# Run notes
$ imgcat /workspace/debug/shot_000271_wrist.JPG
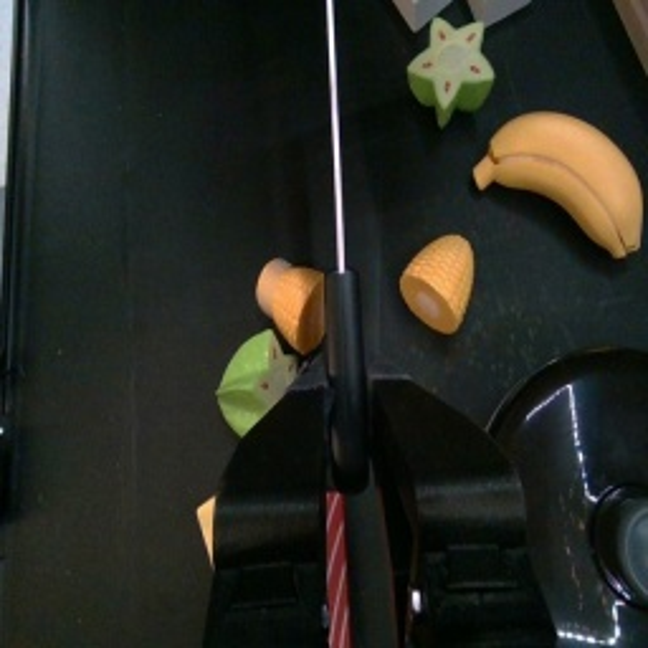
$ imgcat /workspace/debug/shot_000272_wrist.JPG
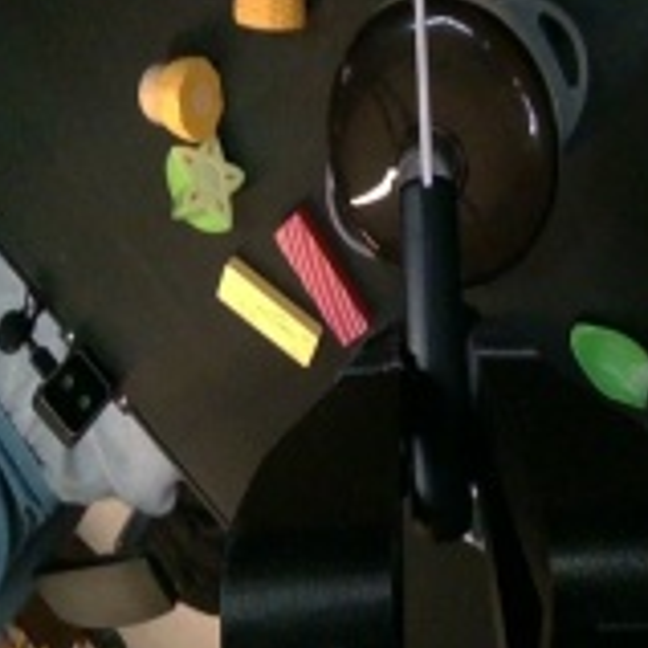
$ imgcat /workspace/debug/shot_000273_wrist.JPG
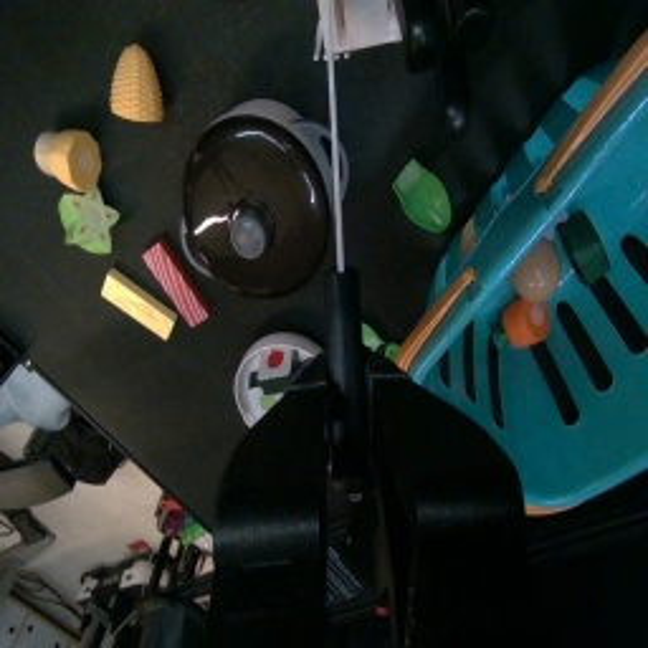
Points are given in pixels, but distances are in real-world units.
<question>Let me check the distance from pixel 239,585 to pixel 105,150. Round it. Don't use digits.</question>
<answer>Thirty-six centimetres.</answer>
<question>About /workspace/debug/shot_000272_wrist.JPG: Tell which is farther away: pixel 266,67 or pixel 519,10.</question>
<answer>Pixel 266,67.</answer>
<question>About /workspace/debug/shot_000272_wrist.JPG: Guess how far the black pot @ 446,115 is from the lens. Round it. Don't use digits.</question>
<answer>Twenty-eight centimetres.</answer>
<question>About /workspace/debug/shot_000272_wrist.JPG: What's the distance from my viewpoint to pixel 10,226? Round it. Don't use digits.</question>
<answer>Fifty-three centimetres.</answer>
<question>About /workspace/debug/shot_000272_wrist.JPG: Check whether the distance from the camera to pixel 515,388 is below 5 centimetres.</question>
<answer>Nope.</answer>
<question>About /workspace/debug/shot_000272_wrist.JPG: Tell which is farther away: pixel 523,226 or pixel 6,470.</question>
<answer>Pixel 6,470.</answer>
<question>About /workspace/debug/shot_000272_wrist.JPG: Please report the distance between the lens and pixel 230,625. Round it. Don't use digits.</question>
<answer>Seven centimetres.</answer>
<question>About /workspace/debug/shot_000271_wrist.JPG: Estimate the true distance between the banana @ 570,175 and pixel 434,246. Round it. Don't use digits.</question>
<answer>Eight centimetres.</answer>
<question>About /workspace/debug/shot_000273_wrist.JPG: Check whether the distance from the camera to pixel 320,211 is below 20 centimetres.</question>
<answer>Nope.</answer>
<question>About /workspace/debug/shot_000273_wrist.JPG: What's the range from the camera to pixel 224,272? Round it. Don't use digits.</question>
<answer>Thirty-two centimetres.</answer>
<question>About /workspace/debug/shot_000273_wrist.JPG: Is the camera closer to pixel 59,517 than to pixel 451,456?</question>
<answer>Nope.</answer>
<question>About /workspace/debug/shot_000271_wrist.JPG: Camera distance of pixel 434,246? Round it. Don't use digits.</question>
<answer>Twenty-two centimetres.</answer>
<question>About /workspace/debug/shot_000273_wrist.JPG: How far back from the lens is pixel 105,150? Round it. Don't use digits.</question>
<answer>Thirty-five centimetres.</answer>
